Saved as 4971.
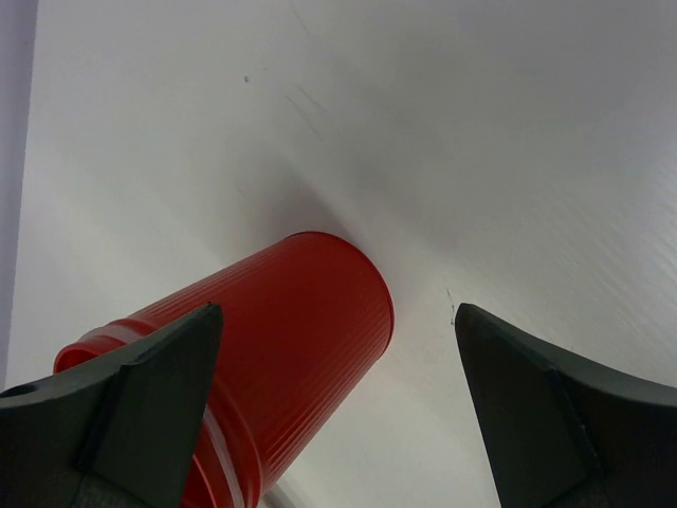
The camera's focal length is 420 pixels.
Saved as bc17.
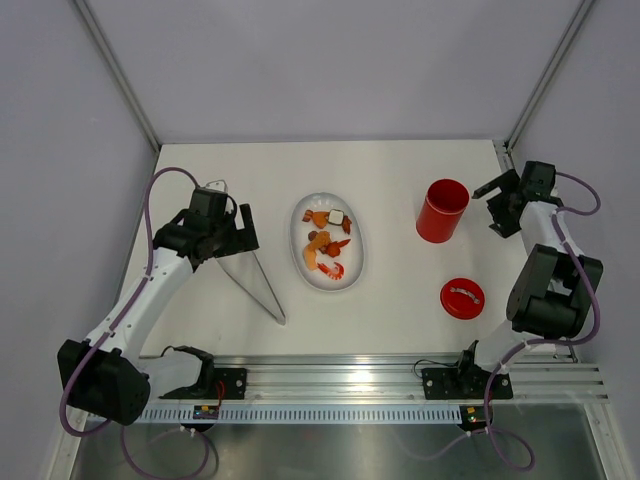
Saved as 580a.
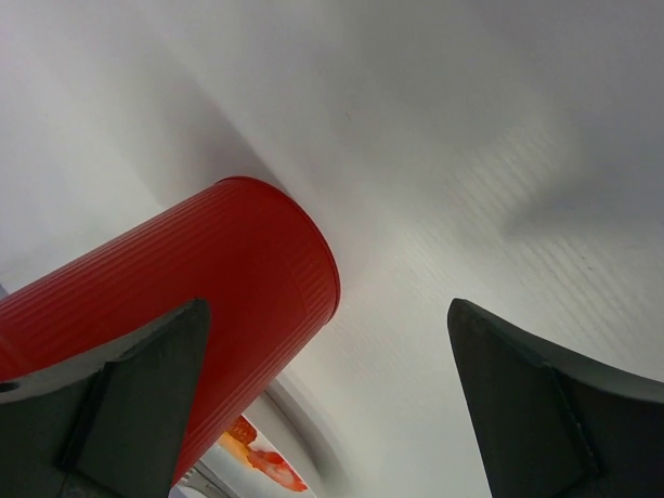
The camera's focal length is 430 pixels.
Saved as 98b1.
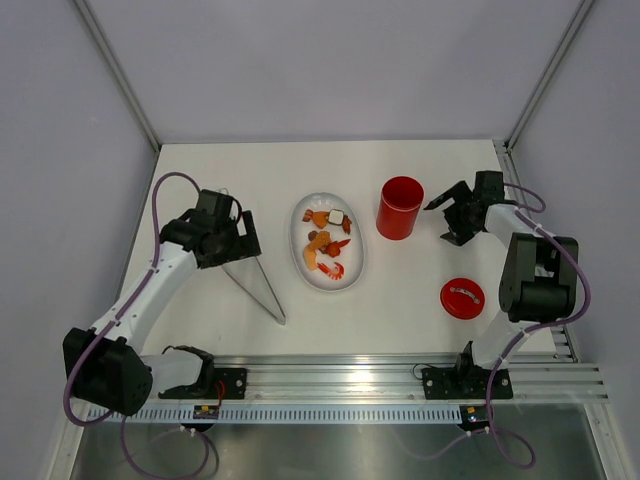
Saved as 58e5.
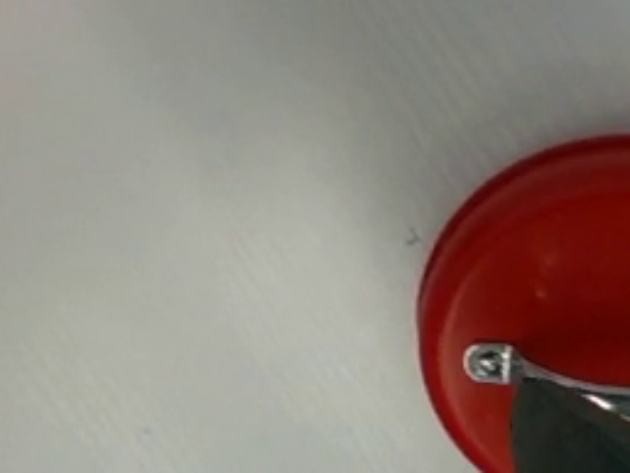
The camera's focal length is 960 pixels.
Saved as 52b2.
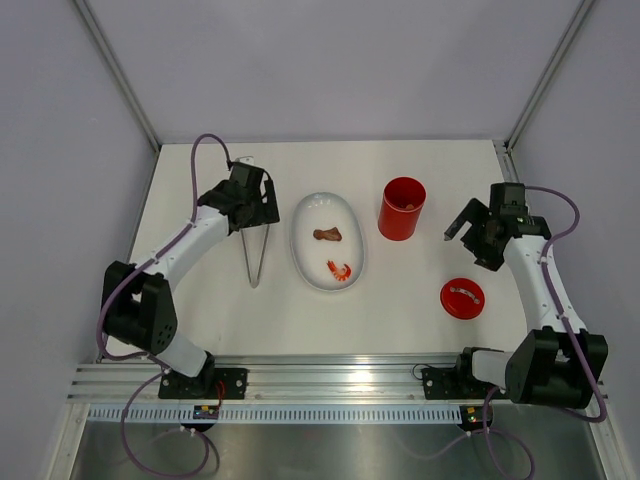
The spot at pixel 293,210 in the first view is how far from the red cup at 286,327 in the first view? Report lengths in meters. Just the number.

0.102

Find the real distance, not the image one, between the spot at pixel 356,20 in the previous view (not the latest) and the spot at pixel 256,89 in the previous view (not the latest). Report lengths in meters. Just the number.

0.034

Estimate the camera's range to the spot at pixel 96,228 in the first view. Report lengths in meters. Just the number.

0.405

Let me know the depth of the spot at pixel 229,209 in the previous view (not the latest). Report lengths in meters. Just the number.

0.286

